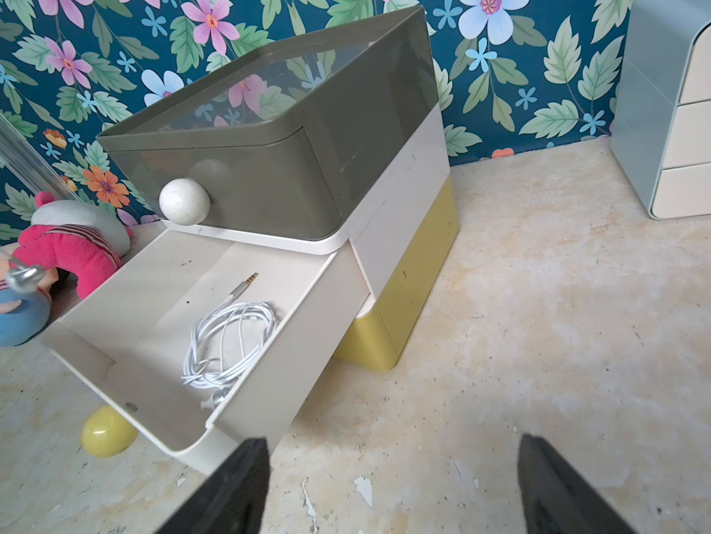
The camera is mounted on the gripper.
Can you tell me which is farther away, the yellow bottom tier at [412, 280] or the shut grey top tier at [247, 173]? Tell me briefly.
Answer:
The yellow bottom tier lies farther out.
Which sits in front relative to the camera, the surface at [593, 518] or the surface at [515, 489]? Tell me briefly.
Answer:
The surface at [593, 518], it seems.
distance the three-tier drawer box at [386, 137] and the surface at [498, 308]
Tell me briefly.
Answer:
That's roughly 18 cm.
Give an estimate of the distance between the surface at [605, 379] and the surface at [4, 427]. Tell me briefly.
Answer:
Around 61 cm, point to point.
